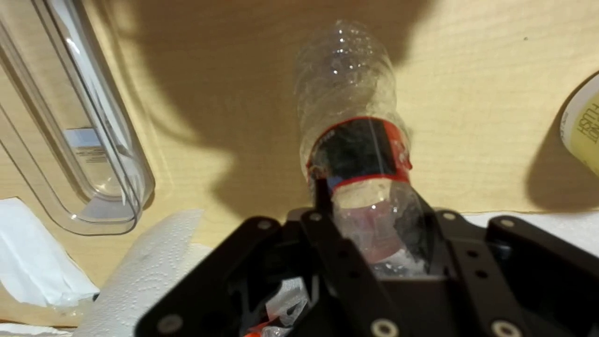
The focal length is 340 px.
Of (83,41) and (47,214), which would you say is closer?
(83,41)

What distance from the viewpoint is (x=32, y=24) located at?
0.26m

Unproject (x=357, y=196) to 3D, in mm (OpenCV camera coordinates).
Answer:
(23, 11, 144)

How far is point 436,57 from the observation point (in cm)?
25.9

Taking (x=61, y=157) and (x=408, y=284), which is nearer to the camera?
(x=408, y=284)

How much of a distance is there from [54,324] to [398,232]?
558mm

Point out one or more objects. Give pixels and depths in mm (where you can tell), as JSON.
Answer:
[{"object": "clear plastic bottle", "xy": [355, 154]}, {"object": "case", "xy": [143, 180], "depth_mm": 326}]

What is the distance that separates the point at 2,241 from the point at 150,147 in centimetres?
24.7

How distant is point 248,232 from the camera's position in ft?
0.38

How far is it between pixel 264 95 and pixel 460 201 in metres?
0.21

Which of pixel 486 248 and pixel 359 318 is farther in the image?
pixel 486 248

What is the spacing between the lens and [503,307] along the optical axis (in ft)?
0.25

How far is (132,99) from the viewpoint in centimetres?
29.5

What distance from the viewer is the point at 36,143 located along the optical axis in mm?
327

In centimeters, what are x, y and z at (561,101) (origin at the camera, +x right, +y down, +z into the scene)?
(20.5, -5.4, 27.1)

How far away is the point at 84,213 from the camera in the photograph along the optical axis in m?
0.33

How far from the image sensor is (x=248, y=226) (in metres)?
0.12

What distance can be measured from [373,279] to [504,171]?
0.28m
